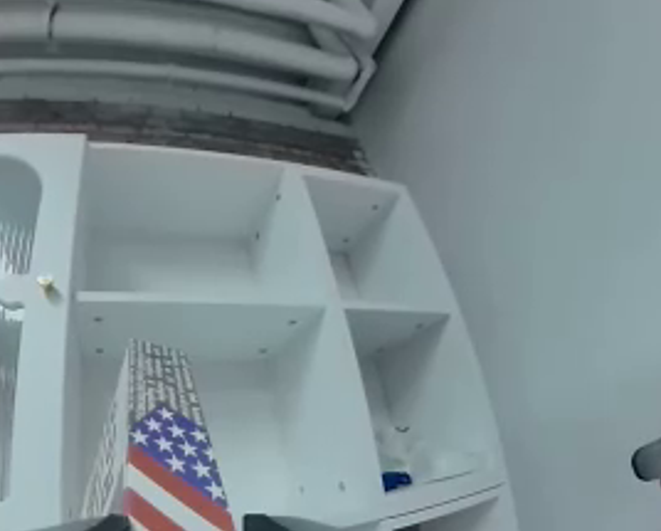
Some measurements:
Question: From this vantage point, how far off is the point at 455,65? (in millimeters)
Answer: Looks like 1260 millimeters.

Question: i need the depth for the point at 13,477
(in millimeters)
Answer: 241 millimeters from the camera.

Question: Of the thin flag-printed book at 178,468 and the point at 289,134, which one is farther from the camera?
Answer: I'd go with the point at 289,134.

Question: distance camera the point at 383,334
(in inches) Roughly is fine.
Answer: Roughly 30 inches from the viewpoint.

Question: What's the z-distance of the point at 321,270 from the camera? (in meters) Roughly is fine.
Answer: About 0.65 meters from the camera.

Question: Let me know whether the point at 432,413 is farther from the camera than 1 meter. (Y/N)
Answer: N.

